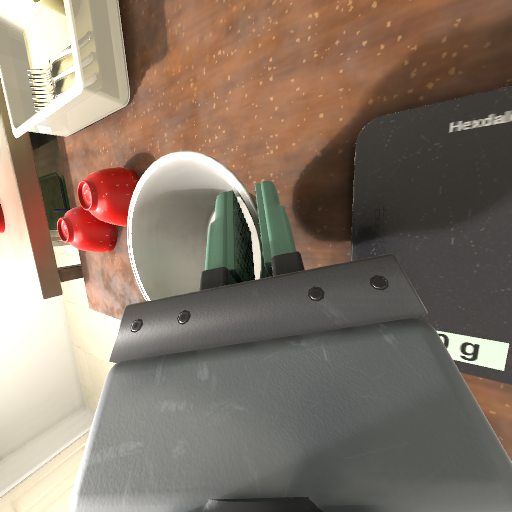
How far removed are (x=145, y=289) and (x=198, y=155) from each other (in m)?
0.120

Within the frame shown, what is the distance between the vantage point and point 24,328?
2353 mm

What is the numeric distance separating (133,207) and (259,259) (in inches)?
4.50

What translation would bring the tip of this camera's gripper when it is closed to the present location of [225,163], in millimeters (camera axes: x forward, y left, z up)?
(152, 39, 97)

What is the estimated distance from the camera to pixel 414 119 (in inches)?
6.55

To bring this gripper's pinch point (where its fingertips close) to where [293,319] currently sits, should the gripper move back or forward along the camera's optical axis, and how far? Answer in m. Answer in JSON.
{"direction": "back", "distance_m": 0.069}

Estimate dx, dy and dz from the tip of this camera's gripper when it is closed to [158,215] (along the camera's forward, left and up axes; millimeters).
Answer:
(51, 82, 8)

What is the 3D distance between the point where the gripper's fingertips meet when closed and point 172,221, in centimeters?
9.9

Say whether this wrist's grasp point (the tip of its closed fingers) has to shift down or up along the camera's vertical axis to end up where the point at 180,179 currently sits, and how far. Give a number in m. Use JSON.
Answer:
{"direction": "up", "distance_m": 0.030}

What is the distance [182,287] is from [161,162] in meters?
0.107

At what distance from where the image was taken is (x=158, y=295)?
179 millimetres

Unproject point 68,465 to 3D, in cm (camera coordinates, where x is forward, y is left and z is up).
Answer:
(218.2, 195.8, -218.8)

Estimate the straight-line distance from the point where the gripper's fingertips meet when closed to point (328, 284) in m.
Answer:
0.078

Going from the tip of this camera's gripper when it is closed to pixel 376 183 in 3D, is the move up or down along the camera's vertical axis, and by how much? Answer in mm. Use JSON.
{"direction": "up", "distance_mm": 37}

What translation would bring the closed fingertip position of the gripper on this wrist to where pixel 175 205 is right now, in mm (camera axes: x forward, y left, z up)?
(55, 69, 17)

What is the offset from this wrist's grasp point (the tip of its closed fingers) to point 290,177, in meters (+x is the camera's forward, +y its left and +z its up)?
(0.112, -0.042, 0.063)

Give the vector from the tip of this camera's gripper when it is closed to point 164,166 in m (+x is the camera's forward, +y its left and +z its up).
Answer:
(0.013, 0.060, 0.033)

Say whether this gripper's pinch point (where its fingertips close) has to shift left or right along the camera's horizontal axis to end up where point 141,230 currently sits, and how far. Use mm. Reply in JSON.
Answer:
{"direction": "left", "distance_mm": 94}

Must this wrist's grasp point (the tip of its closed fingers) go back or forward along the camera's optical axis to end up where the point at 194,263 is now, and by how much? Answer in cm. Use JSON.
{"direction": "forward", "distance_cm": 8.7}

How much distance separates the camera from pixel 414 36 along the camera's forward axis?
6.73 inches
